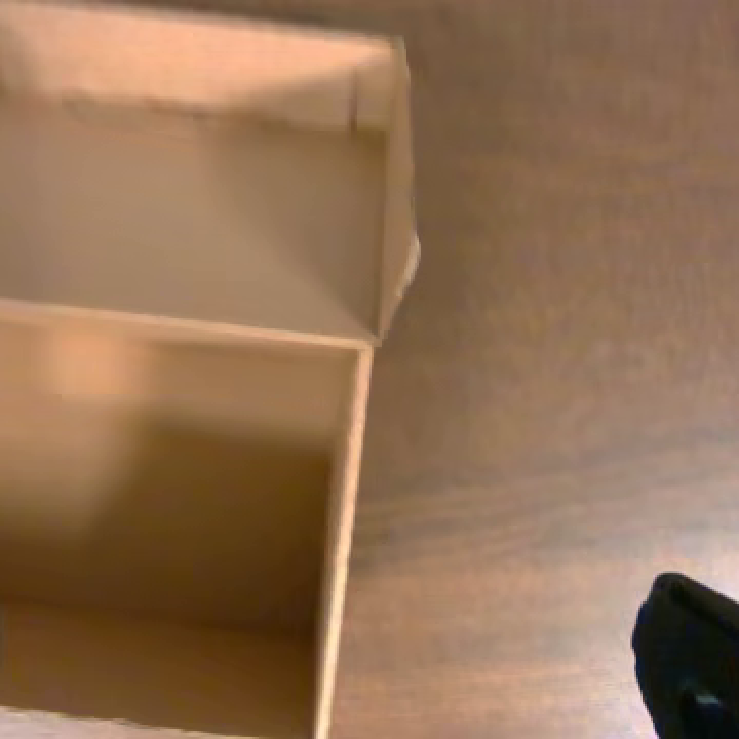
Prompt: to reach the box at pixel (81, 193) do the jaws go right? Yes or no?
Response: no

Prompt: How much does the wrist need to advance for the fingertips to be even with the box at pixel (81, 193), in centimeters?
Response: 19cm

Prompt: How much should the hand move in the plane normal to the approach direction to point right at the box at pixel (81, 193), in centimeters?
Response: left 10cm and up 2cm

